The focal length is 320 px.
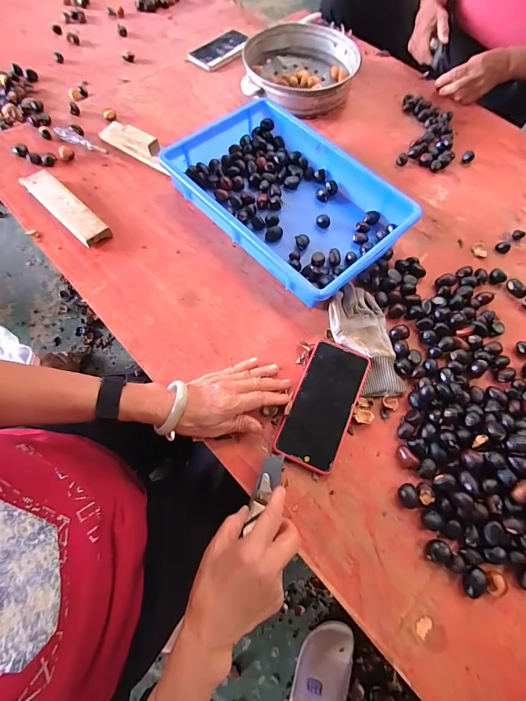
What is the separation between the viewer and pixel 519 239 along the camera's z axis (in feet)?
1.864

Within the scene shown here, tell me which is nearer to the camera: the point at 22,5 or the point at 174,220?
the point at 174,220

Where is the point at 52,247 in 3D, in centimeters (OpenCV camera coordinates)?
(-33.6, -16.5, 51.9)

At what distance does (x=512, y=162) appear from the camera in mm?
657

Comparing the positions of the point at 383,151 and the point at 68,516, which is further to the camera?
the point at 383,151

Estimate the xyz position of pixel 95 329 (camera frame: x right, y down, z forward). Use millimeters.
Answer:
(-469, -59, 906)

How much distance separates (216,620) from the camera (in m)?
0.281

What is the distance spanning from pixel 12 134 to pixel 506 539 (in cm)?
103.7

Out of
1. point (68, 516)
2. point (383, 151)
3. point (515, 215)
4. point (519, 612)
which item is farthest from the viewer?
point (383, 151)

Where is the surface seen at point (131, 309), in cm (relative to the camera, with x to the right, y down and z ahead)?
(-19.3, -5.9, 47.5)

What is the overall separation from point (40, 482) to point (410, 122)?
901mm

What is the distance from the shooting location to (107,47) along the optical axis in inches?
34.30

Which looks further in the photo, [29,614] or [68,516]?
[68,516]

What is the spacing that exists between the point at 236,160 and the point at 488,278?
0.481 m

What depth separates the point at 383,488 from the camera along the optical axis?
39.7 cm

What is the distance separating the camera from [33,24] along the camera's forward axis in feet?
2.926

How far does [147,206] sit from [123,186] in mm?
73

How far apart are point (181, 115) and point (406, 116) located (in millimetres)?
484

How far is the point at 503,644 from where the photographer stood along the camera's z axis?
0.340 m

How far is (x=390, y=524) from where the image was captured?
1.255ft

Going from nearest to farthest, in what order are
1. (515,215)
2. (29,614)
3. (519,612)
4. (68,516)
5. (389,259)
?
1. (29,614)
2. (68,516)
3. (519,612)
4. (389,259)
5. (515,215)

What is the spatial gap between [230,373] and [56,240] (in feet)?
1.224

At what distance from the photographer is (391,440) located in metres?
0.419
